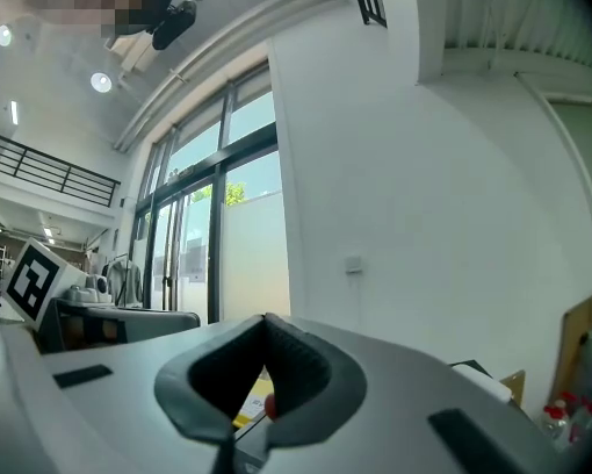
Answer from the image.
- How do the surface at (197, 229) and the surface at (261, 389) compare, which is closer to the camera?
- the surface at (261, 389)
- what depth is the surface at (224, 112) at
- about 211 centimeters
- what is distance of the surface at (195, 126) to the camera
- about 253 centimeters
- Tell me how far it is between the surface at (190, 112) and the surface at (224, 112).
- about 142 centimeters
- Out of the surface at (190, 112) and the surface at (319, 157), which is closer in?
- the surface at (319, 157)
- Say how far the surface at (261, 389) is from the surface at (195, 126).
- about 377 centimeters
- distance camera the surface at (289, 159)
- about 120 centimeters
